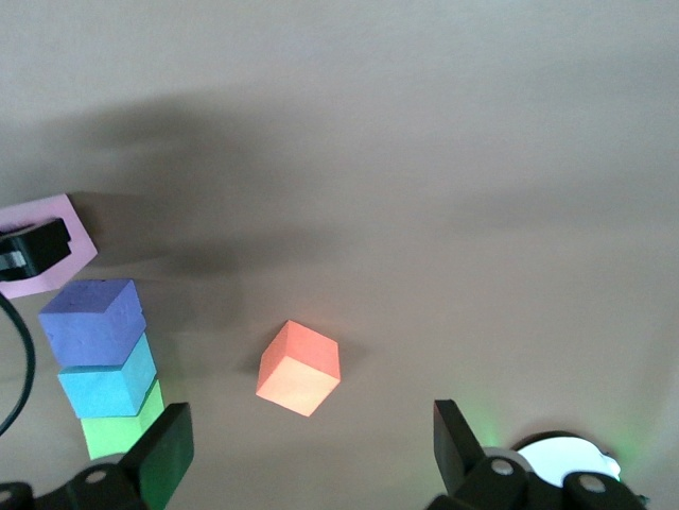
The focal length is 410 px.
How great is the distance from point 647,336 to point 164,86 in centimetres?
56.6

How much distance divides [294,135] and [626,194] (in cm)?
31.8

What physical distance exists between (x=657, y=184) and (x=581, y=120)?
0.352ft

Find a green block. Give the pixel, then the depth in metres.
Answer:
(120, 434), 0.414 metres

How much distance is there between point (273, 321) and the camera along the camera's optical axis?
43.6 cm

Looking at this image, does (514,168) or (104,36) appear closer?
(104,36)

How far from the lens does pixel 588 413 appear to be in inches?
20.77

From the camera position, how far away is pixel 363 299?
16.86 inches

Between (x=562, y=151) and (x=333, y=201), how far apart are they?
211 millimetres

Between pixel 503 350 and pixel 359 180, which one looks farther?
pixel 503 350

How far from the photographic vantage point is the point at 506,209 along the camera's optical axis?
0.389 meters

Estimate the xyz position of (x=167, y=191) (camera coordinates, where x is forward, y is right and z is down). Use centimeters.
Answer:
(36.5, -15.6, -5.8)

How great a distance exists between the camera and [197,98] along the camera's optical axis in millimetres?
330

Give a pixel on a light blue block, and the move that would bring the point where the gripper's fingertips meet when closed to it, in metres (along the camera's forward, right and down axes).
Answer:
(104,378), offset (0.211, -0.208, 0.053)

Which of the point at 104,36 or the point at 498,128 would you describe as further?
the point at 498,128

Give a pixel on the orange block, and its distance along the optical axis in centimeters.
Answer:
(298, 368), 39.0 centimeters

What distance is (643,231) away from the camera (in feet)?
1.337

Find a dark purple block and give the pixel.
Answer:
(93, 320)

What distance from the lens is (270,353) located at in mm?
430

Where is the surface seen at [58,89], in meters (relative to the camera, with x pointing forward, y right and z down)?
(0.322, -0.225, -0.132)

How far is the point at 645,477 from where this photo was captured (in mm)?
596
